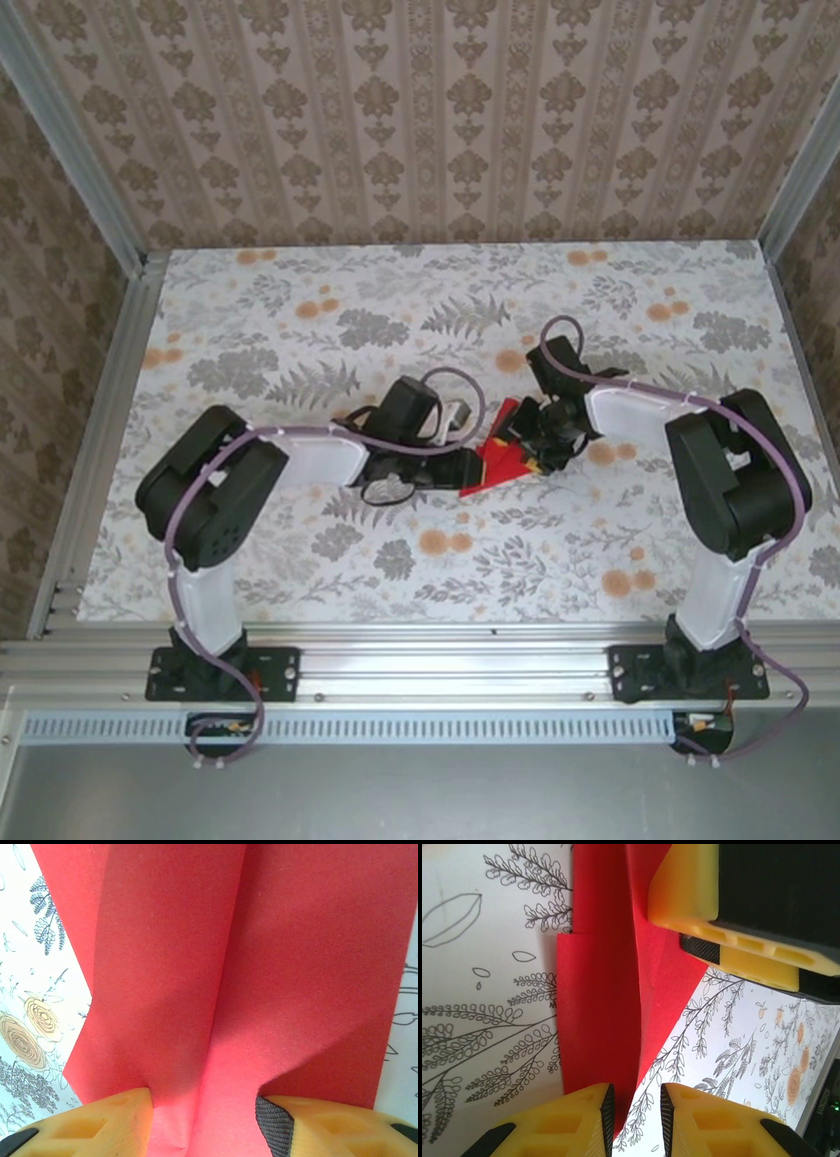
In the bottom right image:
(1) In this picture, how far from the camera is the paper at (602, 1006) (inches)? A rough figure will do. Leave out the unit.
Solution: 4
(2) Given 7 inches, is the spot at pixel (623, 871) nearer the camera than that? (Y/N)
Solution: Y
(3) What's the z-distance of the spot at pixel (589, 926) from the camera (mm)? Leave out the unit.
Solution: 92
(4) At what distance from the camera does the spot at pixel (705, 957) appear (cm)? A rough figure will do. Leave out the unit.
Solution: 13
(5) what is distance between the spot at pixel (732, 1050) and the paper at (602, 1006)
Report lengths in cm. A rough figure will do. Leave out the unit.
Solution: 12
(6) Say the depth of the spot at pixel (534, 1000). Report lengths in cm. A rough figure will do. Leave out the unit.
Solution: 8
